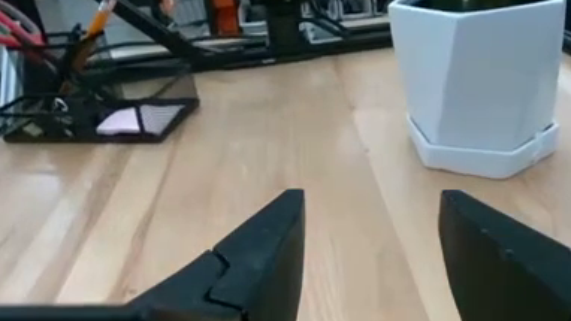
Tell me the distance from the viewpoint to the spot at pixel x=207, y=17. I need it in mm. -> It's about 2613 mm away.
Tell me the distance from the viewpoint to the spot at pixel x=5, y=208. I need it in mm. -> It's about 460 mm away.
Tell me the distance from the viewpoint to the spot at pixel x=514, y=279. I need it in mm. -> It's about 69 mm away.
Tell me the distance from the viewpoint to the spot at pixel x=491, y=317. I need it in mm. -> It's about 78 mm away.
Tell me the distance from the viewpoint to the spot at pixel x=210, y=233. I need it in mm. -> It's about 382 mm away.
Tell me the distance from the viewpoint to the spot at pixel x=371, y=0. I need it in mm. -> It's about 2247 mm away.
